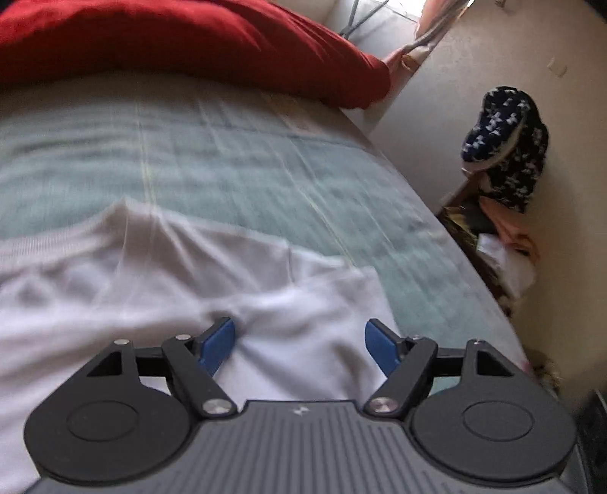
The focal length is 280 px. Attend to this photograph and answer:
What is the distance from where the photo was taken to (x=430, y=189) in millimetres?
1314

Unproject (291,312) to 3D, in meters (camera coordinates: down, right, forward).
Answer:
(0.033, -0.005, 0.163)

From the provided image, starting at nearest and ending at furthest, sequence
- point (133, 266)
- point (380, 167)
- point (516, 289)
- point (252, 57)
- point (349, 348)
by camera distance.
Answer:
point (133, 266) → point (349, 348) → point (252, 57) → point (380, 167) → point (516, 289)

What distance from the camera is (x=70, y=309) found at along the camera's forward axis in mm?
100

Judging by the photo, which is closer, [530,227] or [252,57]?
[252,57]

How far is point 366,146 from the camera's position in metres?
0.476

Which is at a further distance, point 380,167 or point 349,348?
point 380,167

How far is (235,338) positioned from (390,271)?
180mm

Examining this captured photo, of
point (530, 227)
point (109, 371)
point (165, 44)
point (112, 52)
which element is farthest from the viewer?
point (530, 227)

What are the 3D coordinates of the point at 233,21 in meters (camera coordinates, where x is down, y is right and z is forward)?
(-0.368, -0.105, 0.321)

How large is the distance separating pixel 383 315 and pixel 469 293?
8.17 inches

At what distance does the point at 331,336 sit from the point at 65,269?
15.7 centimetres

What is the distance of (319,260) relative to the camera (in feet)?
0.683

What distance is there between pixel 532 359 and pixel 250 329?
4.975 feet

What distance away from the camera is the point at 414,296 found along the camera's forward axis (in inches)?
10.32

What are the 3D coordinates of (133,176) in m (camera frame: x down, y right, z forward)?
(-0.060, -0.127, 0.181)

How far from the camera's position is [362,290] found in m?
0.210

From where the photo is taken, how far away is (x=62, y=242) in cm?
12.0

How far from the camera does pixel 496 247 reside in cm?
74.4

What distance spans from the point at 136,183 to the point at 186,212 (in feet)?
0.156

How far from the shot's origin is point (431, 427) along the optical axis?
49 millimetres

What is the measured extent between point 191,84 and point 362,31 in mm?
1969
